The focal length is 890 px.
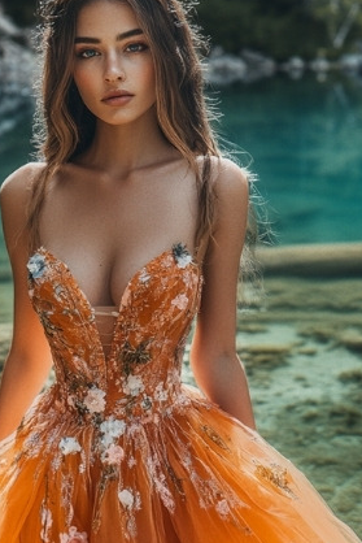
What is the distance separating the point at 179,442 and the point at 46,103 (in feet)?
2.96

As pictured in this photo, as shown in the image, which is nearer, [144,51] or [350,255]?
[144,51]

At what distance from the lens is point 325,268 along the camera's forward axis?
265 inches

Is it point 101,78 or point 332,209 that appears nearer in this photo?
point 101,78

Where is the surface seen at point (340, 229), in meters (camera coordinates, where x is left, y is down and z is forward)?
(-1.59, -0.41, 9.09)

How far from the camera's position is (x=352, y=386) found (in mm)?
4321

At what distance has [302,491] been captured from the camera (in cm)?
215

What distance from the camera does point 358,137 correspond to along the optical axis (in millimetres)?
15623

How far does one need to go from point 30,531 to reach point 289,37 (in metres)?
33.7

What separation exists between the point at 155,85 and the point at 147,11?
166 millimetres

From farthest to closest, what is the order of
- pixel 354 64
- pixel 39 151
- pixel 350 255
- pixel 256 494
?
pixel 354 64 → pixel 350 255 → pixel 39 151 → pixel 256 494

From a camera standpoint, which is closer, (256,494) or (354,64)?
(256,494)

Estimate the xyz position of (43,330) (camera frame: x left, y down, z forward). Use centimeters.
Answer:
(36, 16, 235)

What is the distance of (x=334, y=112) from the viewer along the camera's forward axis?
19123 mm

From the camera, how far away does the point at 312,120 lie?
17.7 meters

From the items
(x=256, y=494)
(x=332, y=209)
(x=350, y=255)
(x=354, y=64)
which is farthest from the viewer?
(x=354, y=64)

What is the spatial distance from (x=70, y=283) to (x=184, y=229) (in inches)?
12.4

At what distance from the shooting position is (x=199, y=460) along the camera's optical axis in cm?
201

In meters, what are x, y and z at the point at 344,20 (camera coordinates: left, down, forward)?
(-6.22, -9.55, 35.58)

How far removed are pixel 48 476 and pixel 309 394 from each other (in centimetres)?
241

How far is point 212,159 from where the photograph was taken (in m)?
2.24

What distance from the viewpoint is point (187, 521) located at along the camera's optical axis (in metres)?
1.90

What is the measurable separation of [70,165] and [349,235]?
6.80m
